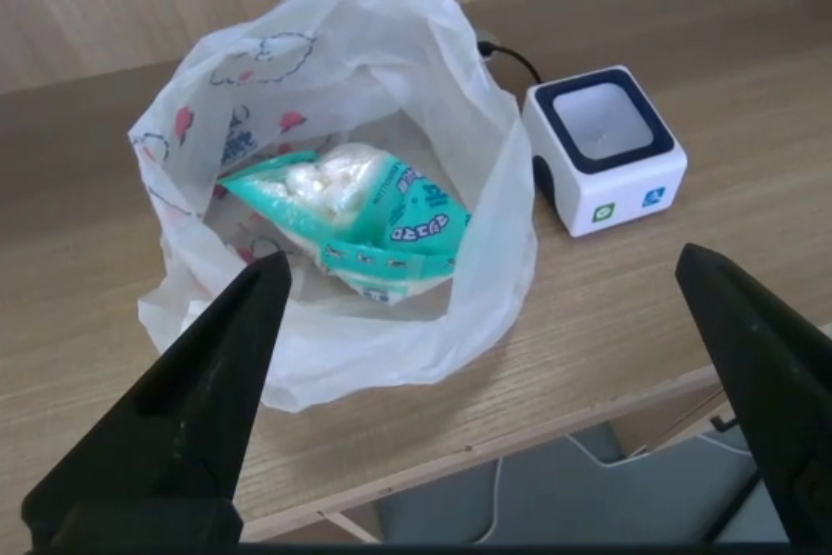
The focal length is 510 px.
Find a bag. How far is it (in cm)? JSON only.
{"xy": [339, 71], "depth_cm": 42.4}
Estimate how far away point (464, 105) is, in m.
0.366
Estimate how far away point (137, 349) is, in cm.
34.6
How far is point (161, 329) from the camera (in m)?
0.275
